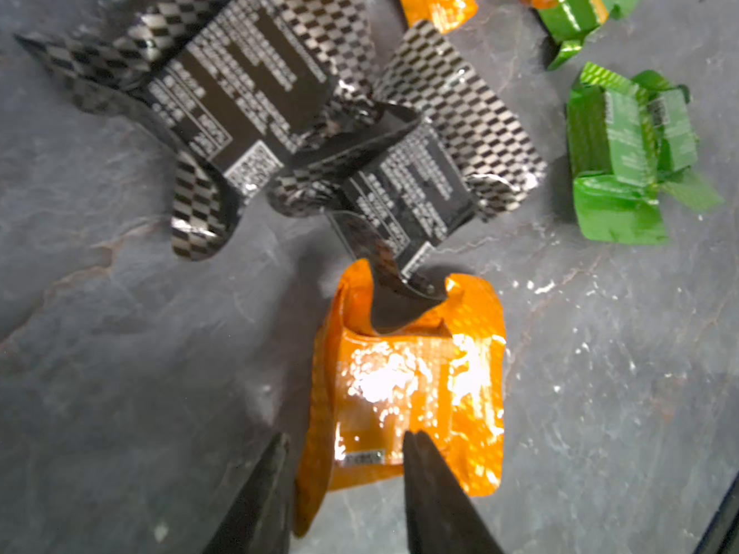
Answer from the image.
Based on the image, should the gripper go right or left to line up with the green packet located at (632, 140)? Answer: Right.
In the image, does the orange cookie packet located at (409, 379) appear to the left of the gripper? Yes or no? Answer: No.
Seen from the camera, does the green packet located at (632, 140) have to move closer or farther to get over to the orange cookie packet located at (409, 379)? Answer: Closer.
